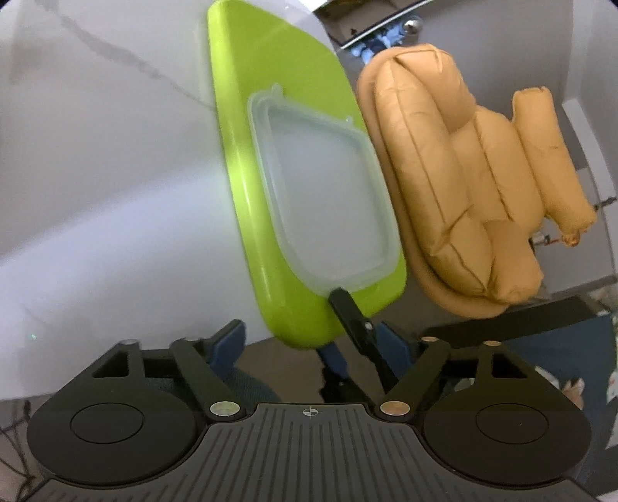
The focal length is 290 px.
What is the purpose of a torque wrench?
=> A torque wrench is used to tighten a fastener to a specified torque.
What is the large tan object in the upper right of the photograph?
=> A padded armchair
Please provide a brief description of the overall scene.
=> The image shows an indoor room viewed at a tilt, with a black gripper at the bottom edge. A lime-green, tray-like object holding a translucent plastic piece lies at the edge of a pale, veined surface. A tan padded armchair stands beyond it, with various other items in the background.
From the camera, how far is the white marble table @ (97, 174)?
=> 13.9 cm
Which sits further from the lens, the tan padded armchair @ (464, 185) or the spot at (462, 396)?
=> the tan padded armchair @ (464, 185)
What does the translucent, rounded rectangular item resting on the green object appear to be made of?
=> Translucent plastic
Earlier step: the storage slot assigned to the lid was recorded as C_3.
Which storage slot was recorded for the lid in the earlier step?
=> C_3
